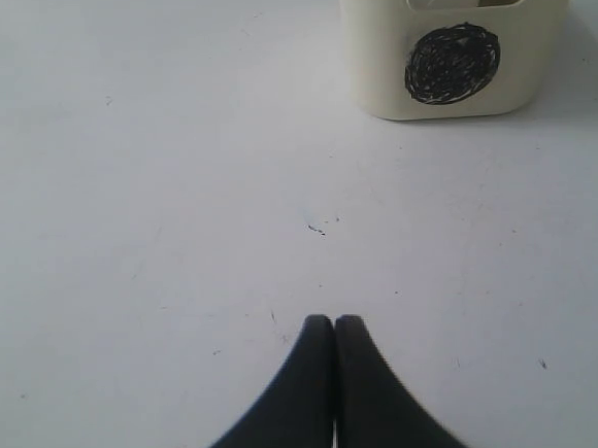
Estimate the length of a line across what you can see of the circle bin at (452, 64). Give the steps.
Real span ≈ 14.5 cm
Edges: (346, 56), (550, 56)
Span in the image = 550 - 346 = 204 px
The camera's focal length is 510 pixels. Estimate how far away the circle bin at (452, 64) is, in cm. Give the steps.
Distance from the camera = focal length * real span / span in the image = 510 * 14.5 / 204 = 36.2 cm
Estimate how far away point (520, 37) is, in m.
0.341
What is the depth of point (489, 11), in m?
0.328
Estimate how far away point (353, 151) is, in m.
0.382
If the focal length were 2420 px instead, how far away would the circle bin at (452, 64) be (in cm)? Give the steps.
Distance from the camera = focal length * real span / span in the image = 2420 * 14.5 / 204 = 172.0 cm
